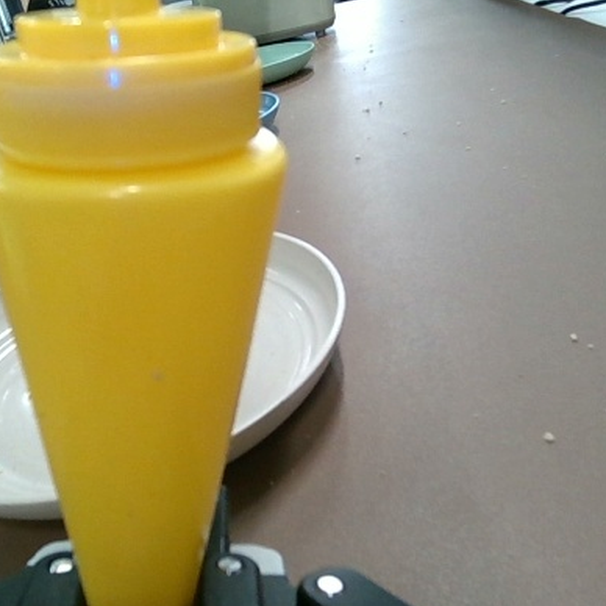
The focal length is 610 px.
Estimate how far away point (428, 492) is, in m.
0.183
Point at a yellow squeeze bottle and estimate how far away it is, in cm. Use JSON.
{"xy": [127, 178], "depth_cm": 6.5}
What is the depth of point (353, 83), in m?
0.692
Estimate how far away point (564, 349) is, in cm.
22.7
